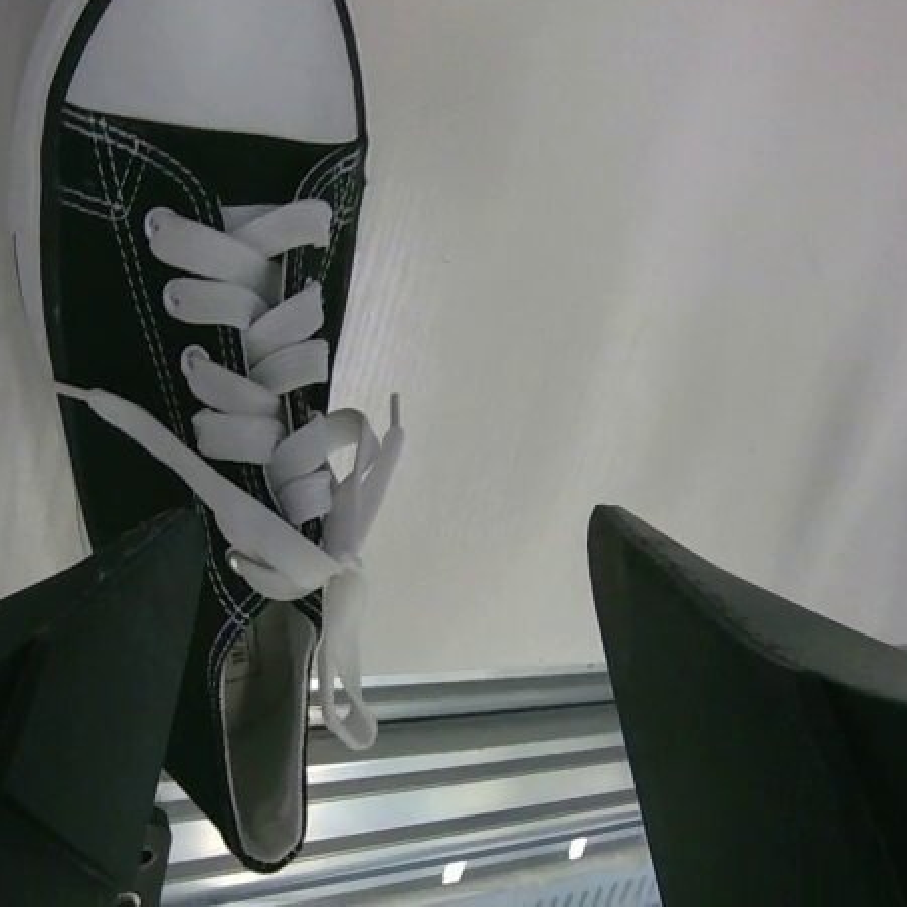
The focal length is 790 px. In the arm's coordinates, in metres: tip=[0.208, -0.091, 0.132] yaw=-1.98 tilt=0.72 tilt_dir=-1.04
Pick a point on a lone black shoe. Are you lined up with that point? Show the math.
Lone black shoe: at (194, 375)
Going straight down, the gripper lands at: (316, 461)
Gap right in the picture ≈ -0.023 m
Gap up in the picture ≈ 0.020 m
Picture right, in the arm's axes = (cos(yaw), sin(yaw)) = (cos(-1.98), sin(-1.98)) = (-0.398, -0.917)
Picture up, in the arm's axes = (-sin(yaw), cos(yaw)) = (0.917, -0.398)
Move = gap right × picture right + gap up × picture up = -0.023 × (-0.398, -0.917) + 0.020 × (0.917, -0.398) = (0.027, 0.013) m
Target = tip + move = (0.208, -0.091) + (0.027, 0.013) = (0.235, -0.078) m
Distance to move = √(0.027² + 0.013²) = 0.030 m
Lined up (within 0.02 m)? 0.030 ≥ 0.02, so no
